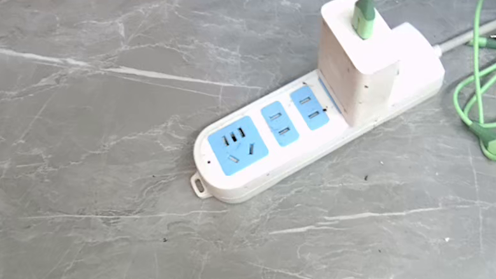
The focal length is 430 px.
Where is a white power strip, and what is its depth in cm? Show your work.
Pixel: (290, 127)
Edges: (193, 153), (415, 29)
Size in the image = sqrt((415 - 193)^2 + (153 - 29)^2) = 254 px
True size: about 18.4 cm
Depth = focal length * true size / size in the image = 430 * 18.4 / 254 = 31.1 cm
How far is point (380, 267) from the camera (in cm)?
29.5
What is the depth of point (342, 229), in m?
0.304
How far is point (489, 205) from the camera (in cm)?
30.7
